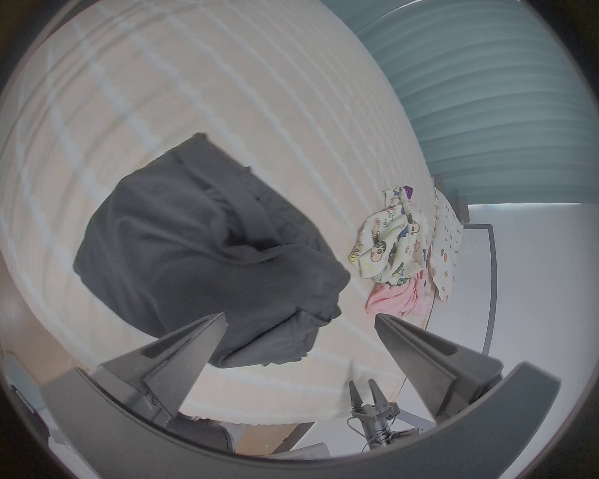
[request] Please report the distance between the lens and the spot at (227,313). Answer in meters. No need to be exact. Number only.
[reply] 0.16
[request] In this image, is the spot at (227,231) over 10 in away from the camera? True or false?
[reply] false
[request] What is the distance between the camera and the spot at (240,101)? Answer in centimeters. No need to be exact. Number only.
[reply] 17
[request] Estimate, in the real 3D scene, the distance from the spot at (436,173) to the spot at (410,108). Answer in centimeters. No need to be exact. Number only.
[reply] 65
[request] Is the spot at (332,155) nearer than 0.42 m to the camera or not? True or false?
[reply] true
